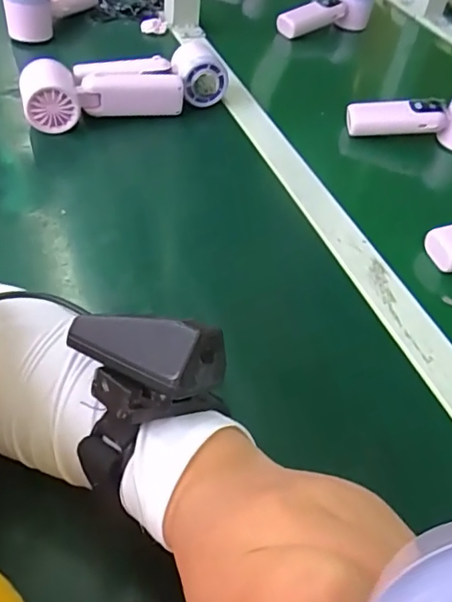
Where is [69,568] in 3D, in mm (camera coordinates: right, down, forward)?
(-93, 159, 312)

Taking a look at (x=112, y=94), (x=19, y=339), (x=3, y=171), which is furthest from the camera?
(x=112, y=94)

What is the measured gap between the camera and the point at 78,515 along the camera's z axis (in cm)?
31.2

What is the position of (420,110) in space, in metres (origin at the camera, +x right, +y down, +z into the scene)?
(0.217, -0.213, 0.588)

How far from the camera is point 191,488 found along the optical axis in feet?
0.673

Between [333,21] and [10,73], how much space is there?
0.483m

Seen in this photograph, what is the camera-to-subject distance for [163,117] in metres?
0.591

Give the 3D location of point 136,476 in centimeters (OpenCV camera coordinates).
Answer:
(-3.7, 7.3, 21.8)

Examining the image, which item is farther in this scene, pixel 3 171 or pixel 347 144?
pixel 347 144

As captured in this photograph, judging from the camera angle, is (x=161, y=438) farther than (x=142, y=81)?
No

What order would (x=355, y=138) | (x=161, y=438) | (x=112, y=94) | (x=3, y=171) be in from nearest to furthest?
1. (x=161, y=438)
2. (x=3, y=171)
3. (x=112, y=94)
4. (x=355, y=138)

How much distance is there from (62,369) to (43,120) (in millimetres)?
366

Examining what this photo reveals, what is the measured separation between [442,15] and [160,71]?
0.571 metres

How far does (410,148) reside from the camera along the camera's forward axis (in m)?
0.626

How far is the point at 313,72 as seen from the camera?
2.837 feet

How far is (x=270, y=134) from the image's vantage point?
23.68 inches

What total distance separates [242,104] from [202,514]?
52.5 cm

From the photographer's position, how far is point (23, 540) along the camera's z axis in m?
0.306

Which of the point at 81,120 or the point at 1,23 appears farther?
the point at 1,23

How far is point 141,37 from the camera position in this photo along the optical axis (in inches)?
28.99

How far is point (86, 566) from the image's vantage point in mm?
314

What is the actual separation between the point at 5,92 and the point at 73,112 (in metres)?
0.118
